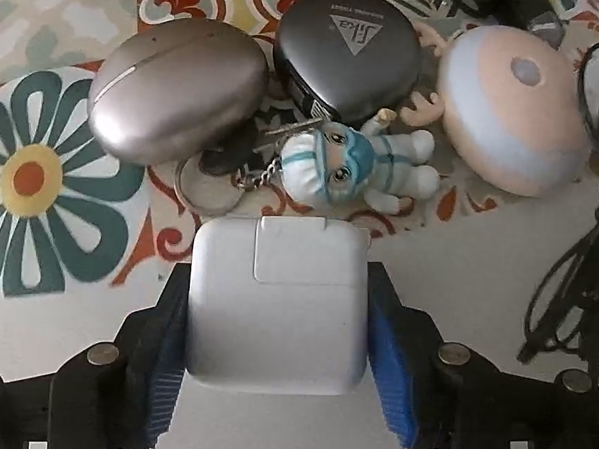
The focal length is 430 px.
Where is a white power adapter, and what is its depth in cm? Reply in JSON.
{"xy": [276, 288], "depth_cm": 10.0}
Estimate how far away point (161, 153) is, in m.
0.131
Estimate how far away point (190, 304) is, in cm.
10.0
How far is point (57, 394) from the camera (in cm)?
6.3
